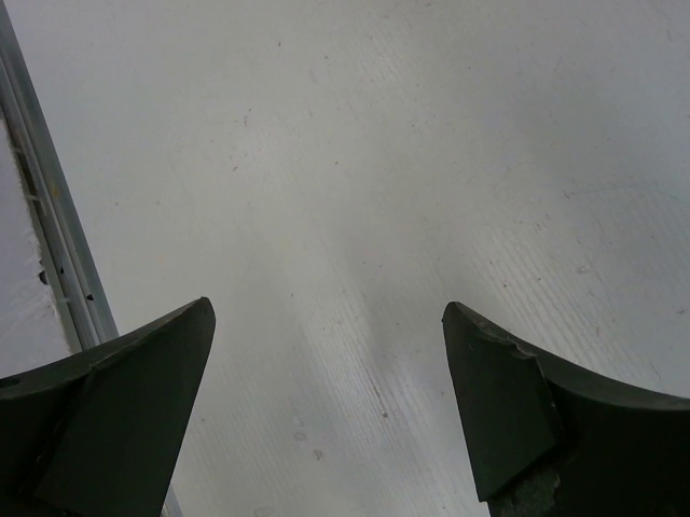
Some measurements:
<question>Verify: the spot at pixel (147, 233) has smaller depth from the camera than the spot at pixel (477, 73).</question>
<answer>no</answer>
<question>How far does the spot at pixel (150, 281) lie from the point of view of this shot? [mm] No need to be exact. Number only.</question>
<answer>298</answer>
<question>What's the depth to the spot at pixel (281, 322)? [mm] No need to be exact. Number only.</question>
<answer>264</answer>
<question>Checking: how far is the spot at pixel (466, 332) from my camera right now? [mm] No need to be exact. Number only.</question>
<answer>124</answer>
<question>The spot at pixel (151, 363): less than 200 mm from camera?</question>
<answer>yes</answer>
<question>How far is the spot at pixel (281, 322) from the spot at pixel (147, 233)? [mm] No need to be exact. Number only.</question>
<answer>125</answer>
